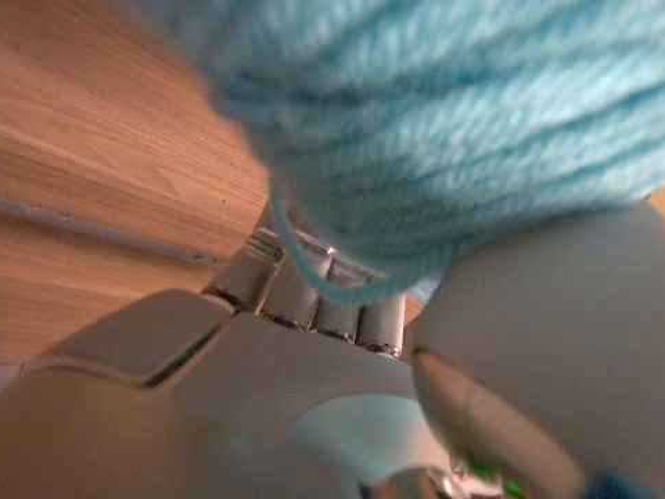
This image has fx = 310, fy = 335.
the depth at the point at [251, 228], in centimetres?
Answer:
45.1 centimetres
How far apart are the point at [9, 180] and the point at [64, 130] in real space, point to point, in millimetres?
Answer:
73 millimetres
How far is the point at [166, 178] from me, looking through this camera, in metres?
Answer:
0.369 metres
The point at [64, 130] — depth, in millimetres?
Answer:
312 millimetres
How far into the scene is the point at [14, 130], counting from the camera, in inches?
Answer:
11.9 inches
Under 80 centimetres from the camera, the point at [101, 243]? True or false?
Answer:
true
